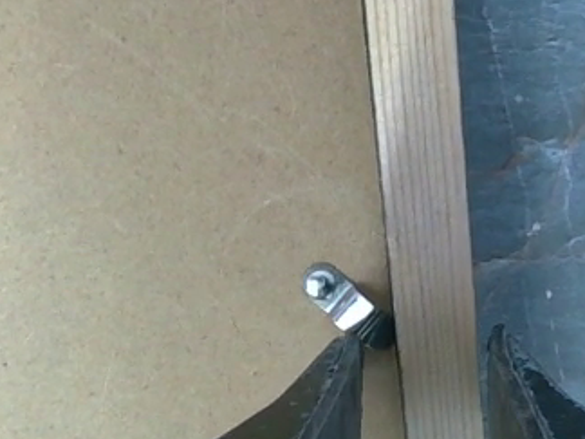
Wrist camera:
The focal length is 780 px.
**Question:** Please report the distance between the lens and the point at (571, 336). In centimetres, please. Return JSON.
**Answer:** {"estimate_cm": 15.9}

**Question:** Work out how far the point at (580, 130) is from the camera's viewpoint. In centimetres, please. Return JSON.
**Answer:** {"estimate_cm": 15.0}

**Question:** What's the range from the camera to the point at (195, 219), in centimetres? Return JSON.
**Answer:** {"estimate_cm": 15.3}

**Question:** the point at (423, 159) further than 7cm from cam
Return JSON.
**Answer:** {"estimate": true}

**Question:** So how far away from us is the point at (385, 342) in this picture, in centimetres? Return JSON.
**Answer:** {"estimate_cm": 15.1}

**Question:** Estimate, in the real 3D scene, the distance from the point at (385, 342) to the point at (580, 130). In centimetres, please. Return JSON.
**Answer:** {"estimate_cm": 5.7}

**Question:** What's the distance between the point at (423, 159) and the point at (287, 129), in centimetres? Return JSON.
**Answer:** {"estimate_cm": 2.8}

